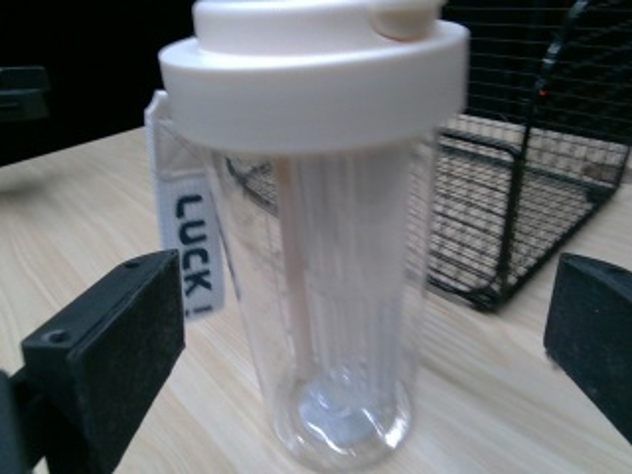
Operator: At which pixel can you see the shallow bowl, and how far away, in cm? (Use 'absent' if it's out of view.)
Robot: absent
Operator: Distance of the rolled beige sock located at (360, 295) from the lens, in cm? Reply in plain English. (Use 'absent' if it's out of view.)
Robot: absent
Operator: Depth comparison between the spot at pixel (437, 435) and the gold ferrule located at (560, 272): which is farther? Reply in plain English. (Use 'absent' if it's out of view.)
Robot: absent
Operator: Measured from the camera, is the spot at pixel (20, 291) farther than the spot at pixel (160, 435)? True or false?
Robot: True.
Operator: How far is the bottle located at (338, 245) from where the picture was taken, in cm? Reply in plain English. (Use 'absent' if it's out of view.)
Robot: The estimated depth of the bottle located at (338, 245) from the camera is 13.0 cm.
